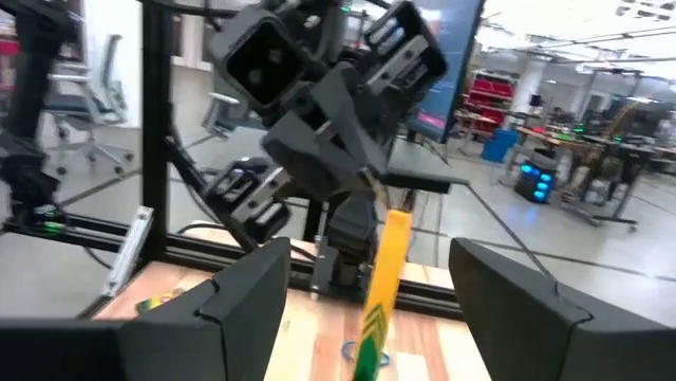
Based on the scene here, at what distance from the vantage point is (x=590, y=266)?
315.4 cm

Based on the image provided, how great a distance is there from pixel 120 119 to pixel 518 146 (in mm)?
5326

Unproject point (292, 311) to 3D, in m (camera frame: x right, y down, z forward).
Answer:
(-0.078, 0.202, 0.583)

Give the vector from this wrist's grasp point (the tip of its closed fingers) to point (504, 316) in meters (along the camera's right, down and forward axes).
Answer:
(0.027, 0.010, -0.032)

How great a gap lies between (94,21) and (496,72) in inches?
196.21

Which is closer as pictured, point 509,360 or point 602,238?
point 509,360

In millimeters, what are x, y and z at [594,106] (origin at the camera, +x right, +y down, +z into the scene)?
(3546, -1188, 4718)

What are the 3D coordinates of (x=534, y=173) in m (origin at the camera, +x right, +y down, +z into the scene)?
(2.748, -0.269, 4.770)

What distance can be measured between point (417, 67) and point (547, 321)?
197 mm

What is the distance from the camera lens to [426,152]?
1.352 meters

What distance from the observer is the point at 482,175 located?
5.472 m

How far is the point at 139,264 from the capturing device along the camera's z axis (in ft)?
1.982

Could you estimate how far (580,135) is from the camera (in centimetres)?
469.7

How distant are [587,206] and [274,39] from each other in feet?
18.388

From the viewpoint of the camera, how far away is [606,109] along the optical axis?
4606mm

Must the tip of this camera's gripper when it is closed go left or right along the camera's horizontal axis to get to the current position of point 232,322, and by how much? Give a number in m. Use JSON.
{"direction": "left", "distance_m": 0.030}

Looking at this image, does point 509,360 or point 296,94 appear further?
point 296,94

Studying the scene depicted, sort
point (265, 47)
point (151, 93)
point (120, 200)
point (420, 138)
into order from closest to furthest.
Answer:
1. point (265, 47)
2. point (151, 93)
3. point (420, 138)
4. point (120, 200)

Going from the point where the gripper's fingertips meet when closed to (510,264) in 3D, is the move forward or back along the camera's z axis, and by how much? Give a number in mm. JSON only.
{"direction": "back", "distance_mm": 25}

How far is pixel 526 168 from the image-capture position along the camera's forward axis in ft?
16.052

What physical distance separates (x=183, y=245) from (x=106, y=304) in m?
0.175

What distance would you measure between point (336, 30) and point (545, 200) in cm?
524.5

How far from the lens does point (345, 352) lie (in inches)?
20.57

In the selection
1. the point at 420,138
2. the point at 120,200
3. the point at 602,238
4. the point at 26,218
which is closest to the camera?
the point at 26,218

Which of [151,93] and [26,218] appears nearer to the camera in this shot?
[151,93]

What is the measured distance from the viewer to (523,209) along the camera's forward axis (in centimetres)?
436.6

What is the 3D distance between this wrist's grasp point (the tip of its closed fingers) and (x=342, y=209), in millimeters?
477
